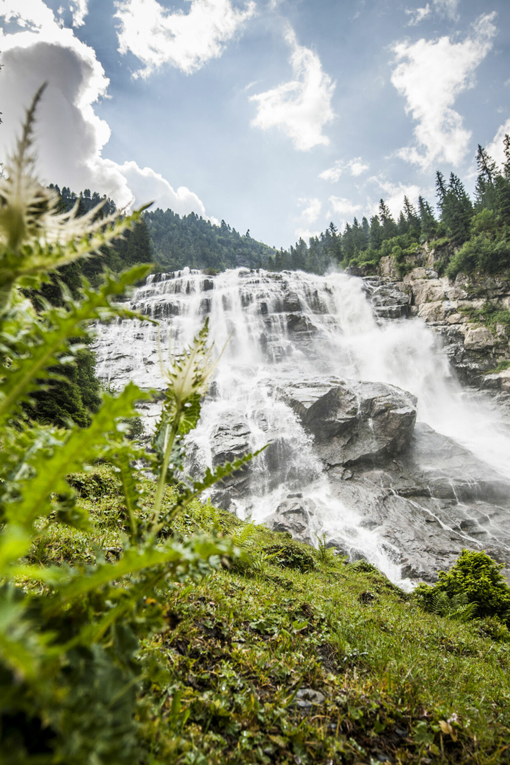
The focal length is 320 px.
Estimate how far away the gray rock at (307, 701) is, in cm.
206.2
